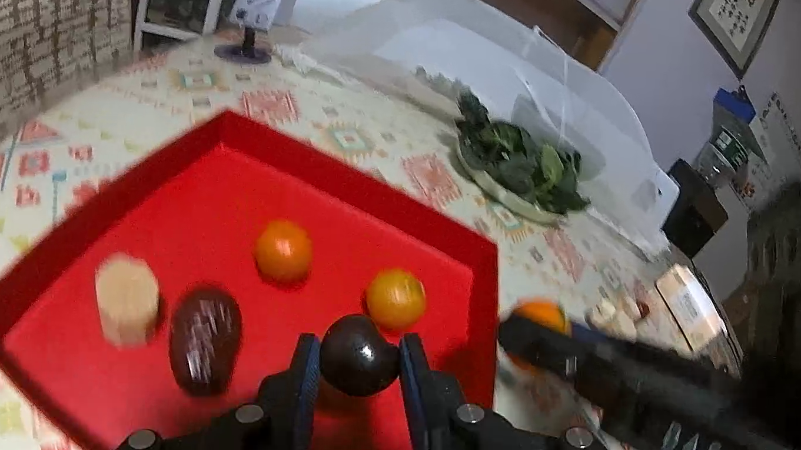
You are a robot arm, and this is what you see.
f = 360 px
In standard image pixel coordinates, would the check x(the dark round fruit at (360, 366)) < x(the wrinkled dark date) pass?
A. yes B. no
Answer: B
Would a leftward swipe starting at the wrinkled dark date, as seen by the camera, head toward the dark round fruit at (360, 366)?
A. no B. yes
Answer: A
